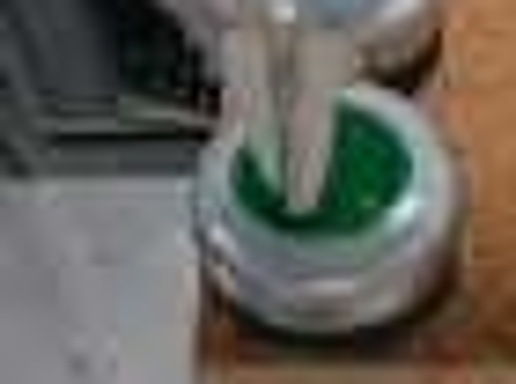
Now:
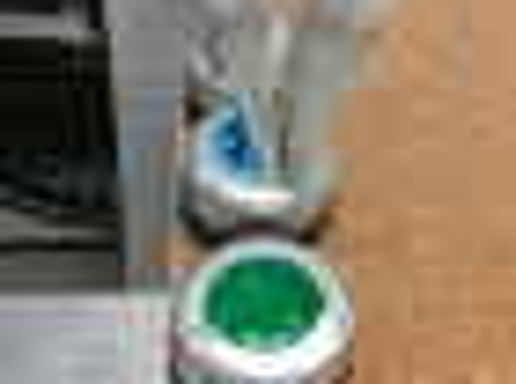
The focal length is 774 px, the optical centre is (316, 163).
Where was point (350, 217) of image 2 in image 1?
[466, 54]
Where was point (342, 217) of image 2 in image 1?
[455, 54]
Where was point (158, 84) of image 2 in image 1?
out of view
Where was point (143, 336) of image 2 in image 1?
hidden
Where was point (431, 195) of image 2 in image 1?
out of view
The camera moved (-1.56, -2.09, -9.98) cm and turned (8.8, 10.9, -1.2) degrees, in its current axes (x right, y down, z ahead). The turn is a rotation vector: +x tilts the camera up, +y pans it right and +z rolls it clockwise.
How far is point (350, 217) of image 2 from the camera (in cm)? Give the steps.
In image 1: (466, 54)
Lens distortion: small
With the camera's turn undone = (466, 54) rotated by (-8.8, -10.9, 1.2) degrees = (317, 176)
Disparity in y = 176 - 217 = -41 px
Pixels from centre = 176 - 163 = 13 px
Depth = (focal length * move down - pixels from centre * move ahead) / disparity = (774 * (-2.09) - 13 * (-9.98)) / (-41) = (-1617.66 - (-129.74)) / (-41) = -1487.92 / (-41) = 36.3 cm
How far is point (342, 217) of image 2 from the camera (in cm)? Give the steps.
In image 1: (455, 54)
Lens distortion: small
With the camera's turn undone = (455, 54) rotated by (-8.8, -10.9, 1.2) degrees = (306, 176)
Disparity in y = 176 - 217 = -41 px
Pixels from centre = 176 - 163 = 13 px
Depth = (focal length * move down - pixels from centre * move ahead) / disparity = (774 * (-2.09) - 13 * (-9.98)) / (-41) = (-1617.66 - (-129.74)) / (-41) = -1487.92 / (-41) = 36.3 cm
